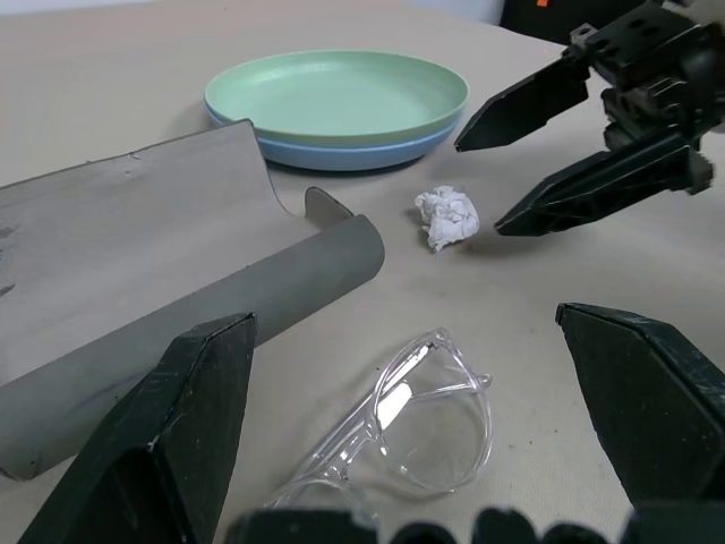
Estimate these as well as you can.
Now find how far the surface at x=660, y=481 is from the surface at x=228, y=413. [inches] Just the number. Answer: 2.9
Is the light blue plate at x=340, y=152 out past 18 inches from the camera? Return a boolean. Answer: False
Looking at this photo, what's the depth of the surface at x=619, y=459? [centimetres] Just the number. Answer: 8.1
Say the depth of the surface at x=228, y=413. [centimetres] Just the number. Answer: 8.3
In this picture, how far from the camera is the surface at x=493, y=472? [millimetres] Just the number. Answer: 152
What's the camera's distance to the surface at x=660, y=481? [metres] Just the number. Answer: 0.070
